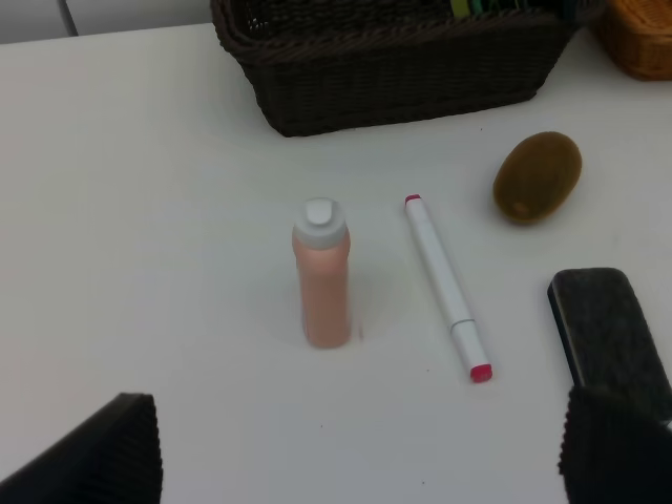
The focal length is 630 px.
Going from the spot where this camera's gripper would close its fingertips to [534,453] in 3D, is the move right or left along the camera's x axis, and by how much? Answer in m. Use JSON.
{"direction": "right", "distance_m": 0.114}

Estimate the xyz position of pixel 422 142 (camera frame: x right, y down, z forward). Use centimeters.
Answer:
(7.0, -9.9, 55.2)

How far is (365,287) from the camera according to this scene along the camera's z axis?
46.3cm

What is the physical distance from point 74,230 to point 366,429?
274 millimetres

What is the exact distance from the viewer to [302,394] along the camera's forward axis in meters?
0.414

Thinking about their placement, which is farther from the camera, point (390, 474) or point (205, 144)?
point (205, 144)

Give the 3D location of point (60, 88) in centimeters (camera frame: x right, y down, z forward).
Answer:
(-25.9, -15.5, 59.3)

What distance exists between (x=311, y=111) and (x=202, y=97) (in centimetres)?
12.1

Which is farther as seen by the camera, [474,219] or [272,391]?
[474,219]

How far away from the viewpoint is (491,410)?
1.337ft

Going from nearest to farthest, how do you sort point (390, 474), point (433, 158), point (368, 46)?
point (390, 474), point (368, 46), point (433, 158)

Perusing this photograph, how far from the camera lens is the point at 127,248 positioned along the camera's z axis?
48.5 cm

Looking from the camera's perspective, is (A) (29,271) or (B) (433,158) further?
(B) (433,158)

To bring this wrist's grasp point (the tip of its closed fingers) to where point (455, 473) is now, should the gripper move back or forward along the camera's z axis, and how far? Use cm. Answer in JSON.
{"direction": "forward", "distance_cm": 26.0}

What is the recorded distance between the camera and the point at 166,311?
1.482ft

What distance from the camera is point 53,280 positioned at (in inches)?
18.38

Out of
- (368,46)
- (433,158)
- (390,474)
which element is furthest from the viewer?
(433,158)

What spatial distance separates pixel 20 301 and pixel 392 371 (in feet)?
0.877

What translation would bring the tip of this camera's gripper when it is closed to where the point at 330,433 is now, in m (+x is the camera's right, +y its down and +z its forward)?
(-0.010, 0.080, 0.275)

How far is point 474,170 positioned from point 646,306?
16.8 cm

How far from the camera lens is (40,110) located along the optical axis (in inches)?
22.67

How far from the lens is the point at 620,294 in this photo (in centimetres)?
43.3

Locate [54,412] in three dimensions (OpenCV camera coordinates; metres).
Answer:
(-0.182, 0.099, 0.408)

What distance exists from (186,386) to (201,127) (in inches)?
9.73

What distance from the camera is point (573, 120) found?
1.860 ft

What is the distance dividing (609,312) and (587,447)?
0.341 meters

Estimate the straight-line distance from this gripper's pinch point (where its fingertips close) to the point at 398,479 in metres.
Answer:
0.279
